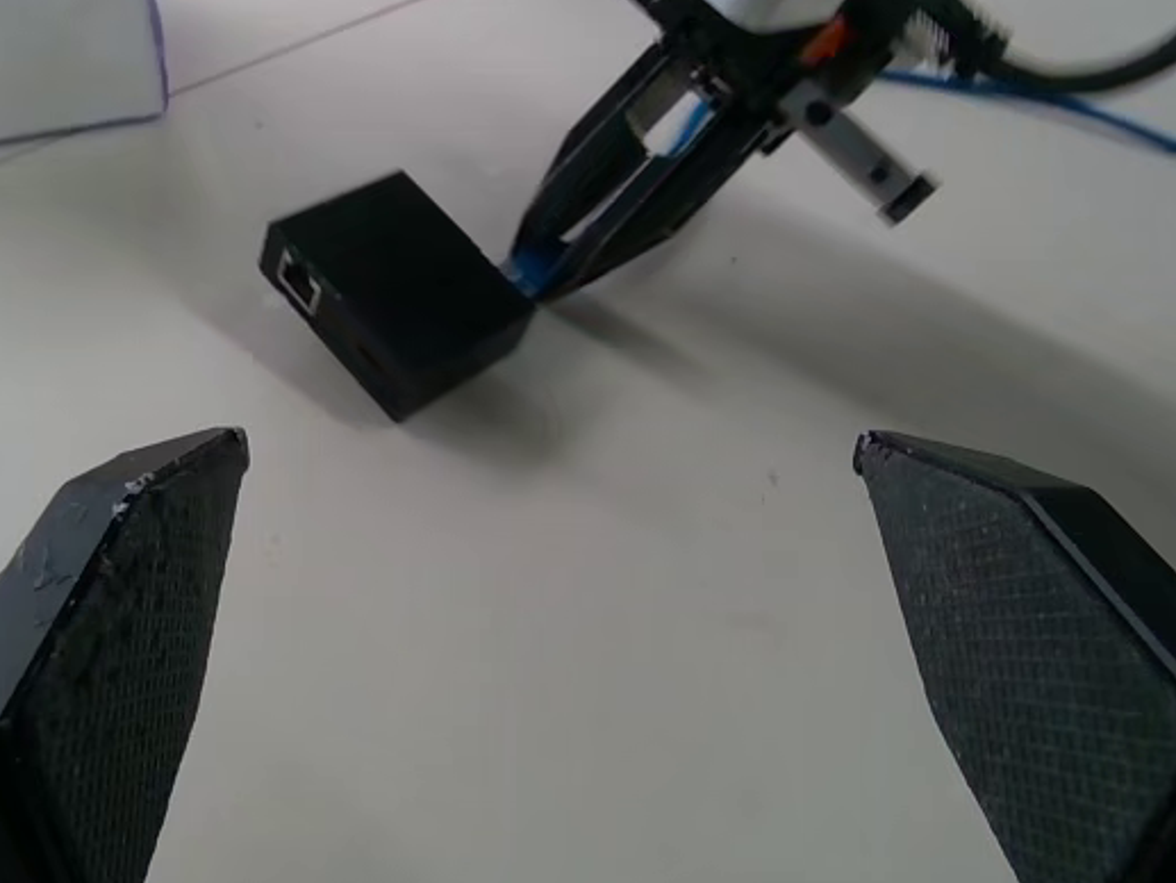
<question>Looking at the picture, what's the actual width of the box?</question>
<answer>Maybe 62 mm.</answer>
